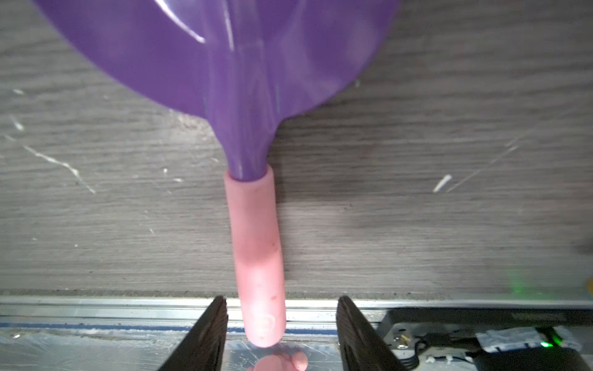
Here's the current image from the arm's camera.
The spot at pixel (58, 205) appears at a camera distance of 97mm.
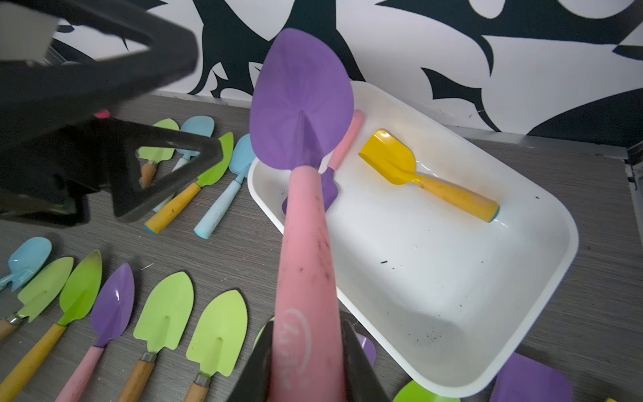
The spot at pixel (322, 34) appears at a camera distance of 338mm.
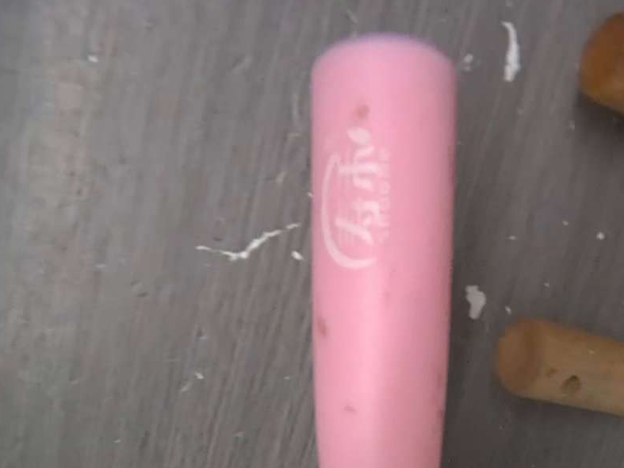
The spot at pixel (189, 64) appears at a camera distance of 173mm.
